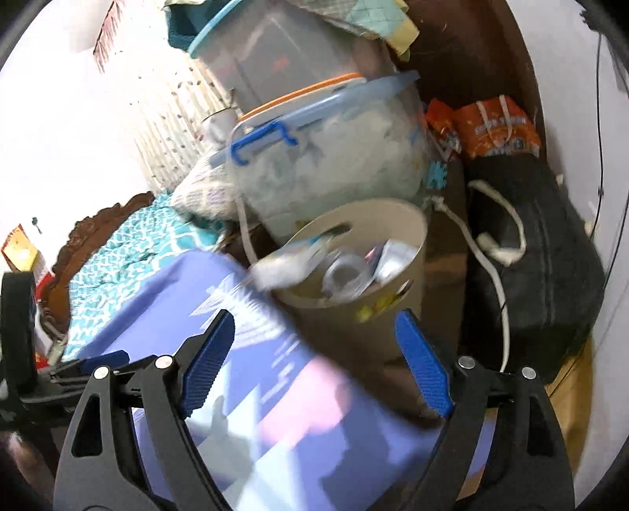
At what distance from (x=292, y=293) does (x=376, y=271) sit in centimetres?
9.4

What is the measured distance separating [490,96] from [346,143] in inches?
31.03

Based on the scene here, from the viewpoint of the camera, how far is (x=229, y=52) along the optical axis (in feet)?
1.15

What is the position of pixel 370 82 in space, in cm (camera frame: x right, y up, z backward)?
(8.2, 25.2, -28.8)

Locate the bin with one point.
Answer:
(416, 236)

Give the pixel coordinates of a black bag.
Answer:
[550,256]

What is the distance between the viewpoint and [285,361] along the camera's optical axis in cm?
17.1

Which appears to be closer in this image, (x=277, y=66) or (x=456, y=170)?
(x=277, y=66)

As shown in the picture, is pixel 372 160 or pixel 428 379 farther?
pixel 372 160

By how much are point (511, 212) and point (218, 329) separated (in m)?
0.59

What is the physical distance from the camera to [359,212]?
0.39 metres

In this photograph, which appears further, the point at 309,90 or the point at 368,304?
the point at 309,90

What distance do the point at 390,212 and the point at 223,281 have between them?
27.4cm

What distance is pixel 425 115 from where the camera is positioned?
79.6 cm

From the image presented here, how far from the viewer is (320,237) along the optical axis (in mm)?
403

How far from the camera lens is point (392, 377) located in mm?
311

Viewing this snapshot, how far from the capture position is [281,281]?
0.26 metres

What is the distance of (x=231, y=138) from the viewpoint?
0.41 m

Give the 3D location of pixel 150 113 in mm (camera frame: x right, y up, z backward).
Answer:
(-1319, 1117, -1364)
